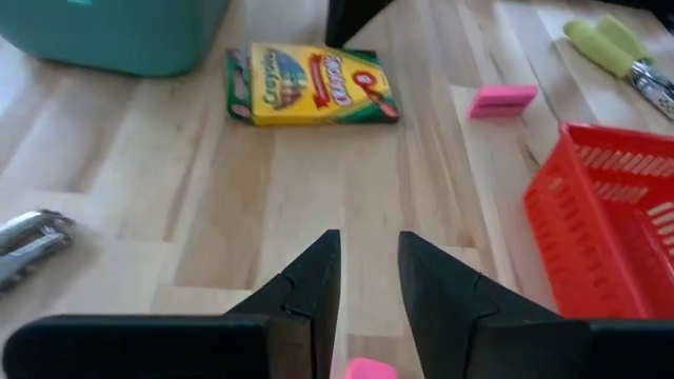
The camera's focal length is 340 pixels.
Q1. To set a sponge in the opposite half of the image from the pink eraser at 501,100, should the robot put it in the left or right half? Return JSON.
A1. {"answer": "left"}

Q2. If the pink eraser gets towed away from the middle of the image, which side goes first, right or left? Return JSON.
A2. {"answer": "right"}

Q3. If you covered the left half of this photo with your hand, would most of the red basket at 621,270 still be visible? Return JSON.
A3. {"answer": "yes"}

